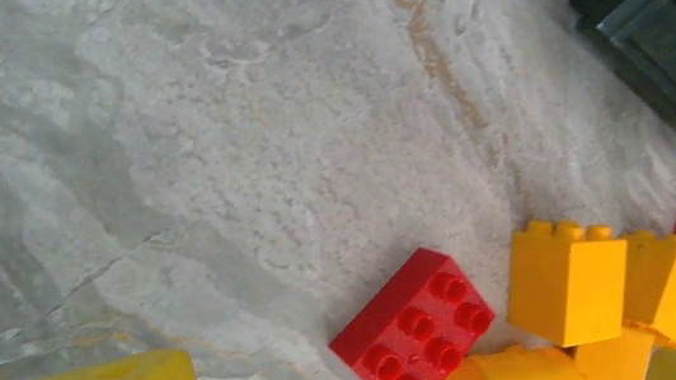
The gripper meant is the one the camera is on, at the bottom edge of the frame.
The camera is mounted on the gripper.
[request] In this picture, the orange-yellow brick at (566,300) is left of the gripper or right?
a: left
b: right
[reply] b
[request] If the end effector travels 120 mm straight along where it's pointed, does it stop short of the orange-yellow brick at (566,300)?
a: Yes
b: No
[reply] b
